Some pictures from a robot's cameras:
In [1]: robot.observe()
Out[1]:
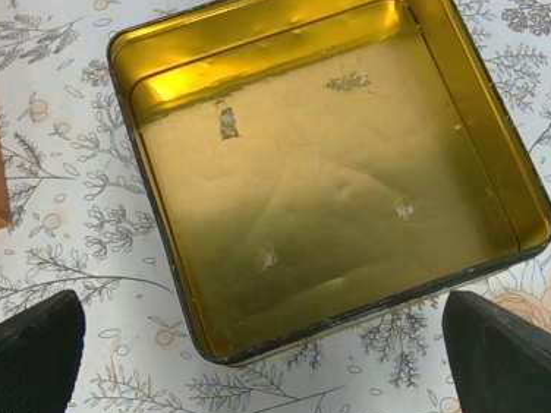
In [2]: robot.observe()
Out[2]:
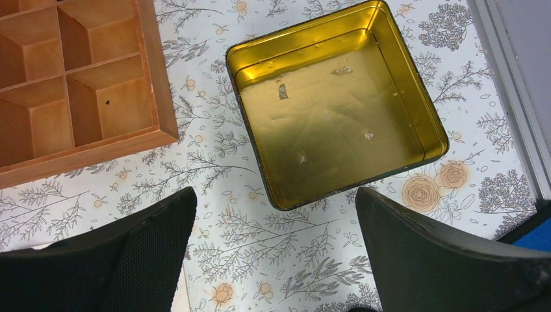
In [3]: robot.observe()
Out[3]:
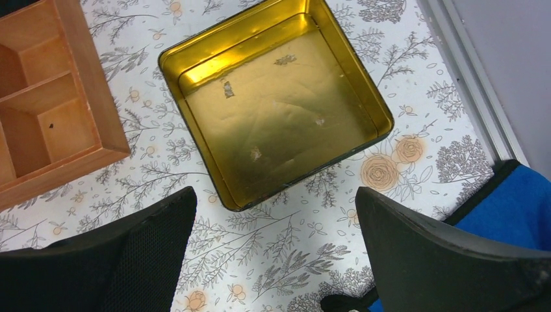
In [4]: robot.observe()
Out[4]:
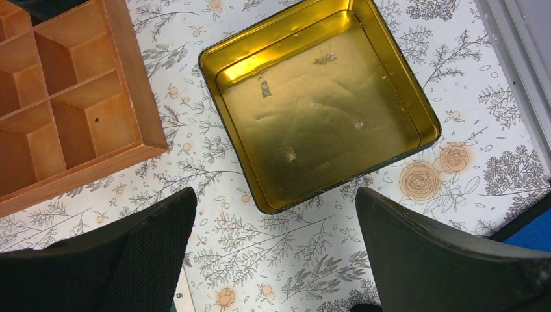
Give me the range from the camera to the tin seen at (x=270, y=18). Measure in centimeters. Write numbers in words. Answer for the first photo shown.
Thirty-four centimetres.

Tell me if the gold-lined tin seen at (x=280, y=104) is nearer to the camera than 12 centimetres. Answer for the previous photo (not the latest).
No.

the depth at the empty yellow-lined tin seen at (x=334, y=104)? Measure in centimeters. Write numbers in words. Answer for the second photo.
Thirty-one centimetres.

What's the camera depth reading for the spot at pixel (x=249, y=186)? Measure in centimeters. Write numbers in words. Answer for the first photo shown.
Thirty-four centimetres.

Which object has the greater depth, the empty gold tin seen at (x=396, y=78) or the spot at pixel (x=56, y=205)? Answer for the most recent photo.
The spot at pixel (x=56, y=205).

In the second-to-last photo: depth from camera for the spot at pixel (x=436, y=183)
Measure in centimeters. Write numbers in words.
Twenty-nine centimetres.

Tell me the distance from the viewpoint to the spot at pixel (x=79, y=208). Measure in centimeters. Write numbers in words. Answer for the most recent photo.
Thirty-three centimetres.

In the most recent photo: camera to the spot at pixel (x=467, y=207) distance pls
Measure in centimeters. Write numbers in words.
Twenty-seven centimetres.

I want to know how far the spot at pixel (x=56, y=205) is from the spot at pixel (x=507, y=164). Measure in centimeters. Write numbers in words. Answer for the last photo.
Fifty centimetres.

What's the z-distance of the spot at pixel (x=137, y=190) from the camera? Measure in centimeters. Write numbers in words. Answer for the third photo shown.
Thirty-one centimetres.

